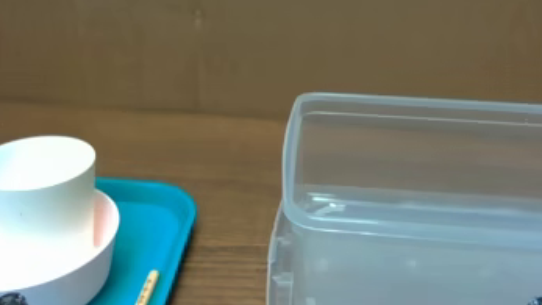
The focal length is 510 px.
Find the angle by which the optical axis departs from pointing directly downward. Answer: 62 degrees
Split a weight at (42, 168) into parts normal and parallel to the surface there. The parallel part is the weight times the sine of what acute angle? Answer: 28 degrees
